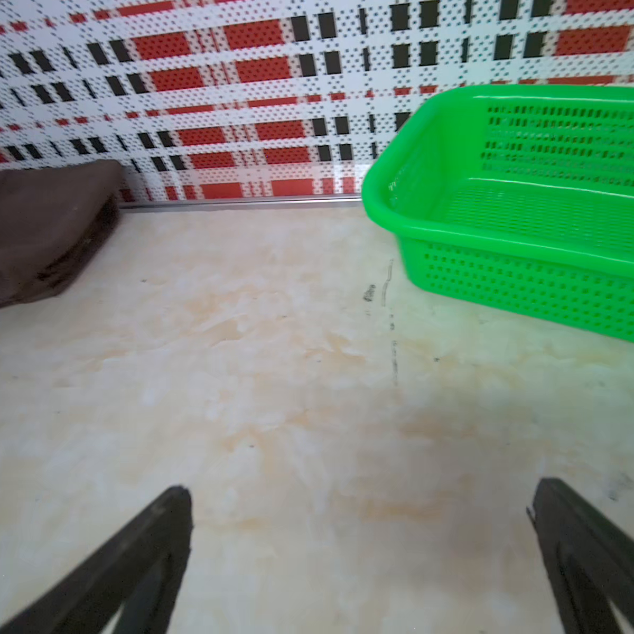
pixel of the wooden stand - Not visible.
